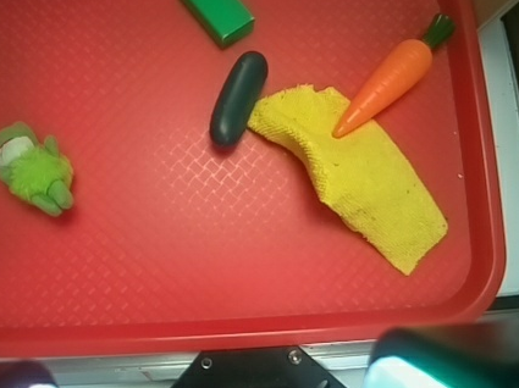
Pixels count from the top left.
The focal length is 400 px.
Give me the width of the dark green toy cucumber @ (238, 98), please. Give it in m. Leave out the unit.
0.025

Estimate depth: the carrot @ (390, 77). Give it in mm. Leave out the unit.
278

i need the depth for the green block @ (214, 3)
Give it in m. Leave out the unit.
0.291

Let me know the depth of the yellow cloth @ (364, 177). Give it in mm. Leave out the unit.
260

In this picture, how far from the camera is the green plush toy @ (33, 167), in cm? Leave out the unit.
26.7

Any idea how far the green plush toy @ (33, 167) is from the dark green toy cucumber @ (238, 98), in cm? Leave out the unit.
14.7

